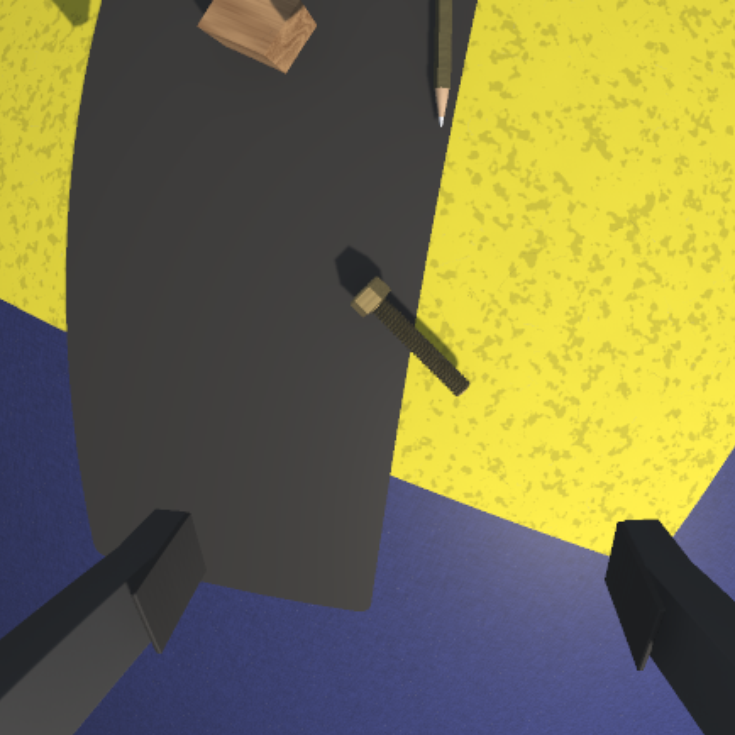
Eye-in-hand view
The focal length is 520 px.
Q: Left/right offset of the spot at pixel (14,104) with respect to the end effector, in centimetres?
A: The lateral offset of the spot at pixel (14,104) from the gripper fingertips is 27.3 cm to the left.
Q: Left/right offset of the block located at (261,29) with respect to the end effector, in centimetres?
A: The lateral offset of the block located at (261,29) from the gripper fingertips is 7.5 cm to the left.
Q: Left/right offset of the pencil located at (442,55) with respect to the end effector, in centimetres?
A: The lateral offset of the pencil located at (442,55) from the gripper fingertips is 1.0 cm to the right.
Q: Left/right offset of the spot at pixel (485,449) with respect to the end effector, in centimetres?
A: The lateral offset of the spot at pixel (485,449) from the gripper fingertips is 3.5 cm to the right.
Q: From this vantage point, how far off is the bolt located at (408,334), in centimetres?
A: Relative to the camera, the bolt located at (408,334) sits at a depth of 27.7 cm.
